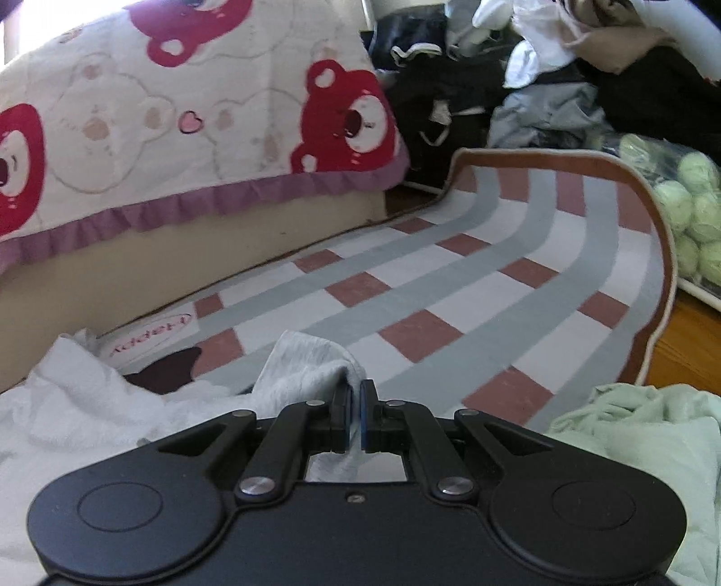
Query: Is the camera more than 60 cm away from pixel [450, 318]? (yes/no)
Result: No.
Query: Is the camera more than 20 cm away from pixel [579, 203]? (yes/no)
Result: Yes.
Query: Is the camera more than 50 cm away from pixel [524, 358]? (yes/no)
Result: No.
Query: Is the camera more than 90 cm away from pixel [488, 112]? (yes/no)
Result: No.
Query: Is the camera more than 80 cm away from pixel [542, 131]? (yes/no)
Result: No.
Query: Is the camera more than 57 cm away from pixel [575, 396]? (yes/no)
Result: No.
